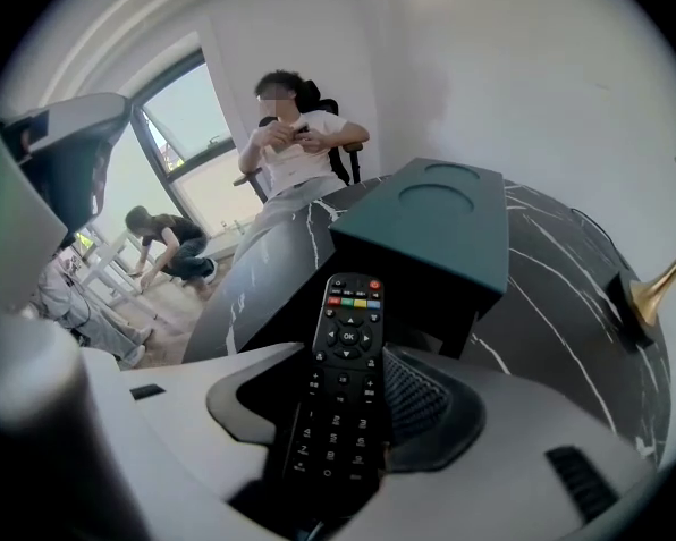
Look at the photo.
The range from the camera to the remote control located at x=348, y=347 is 10 centimeters.
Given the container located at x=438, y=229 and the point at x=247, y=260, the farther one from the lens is the point at x=247, y=260.
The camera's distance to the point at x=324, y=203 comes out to 34 centimeters.
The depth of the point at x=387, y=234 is 13 centimeters.
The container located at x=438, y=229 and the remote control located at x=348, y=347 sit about 11 centimeters from each other.
